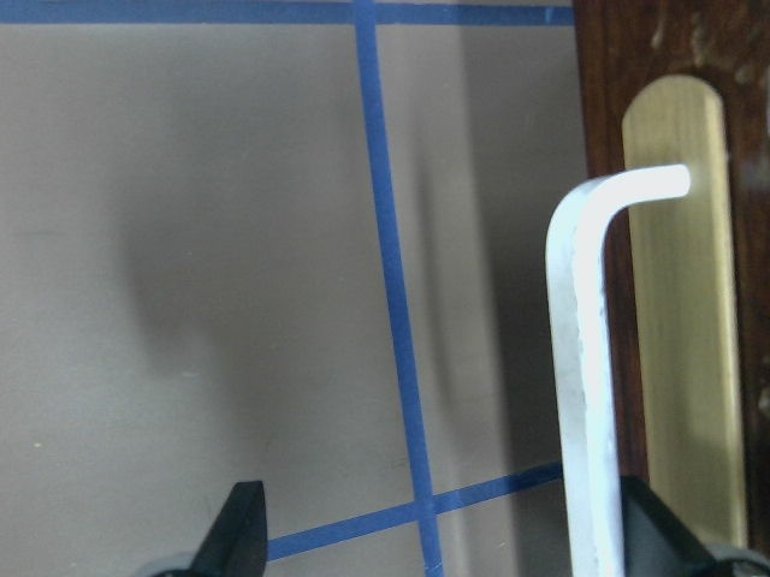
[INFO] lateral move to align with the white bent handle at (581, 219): Right 3.3 cm.
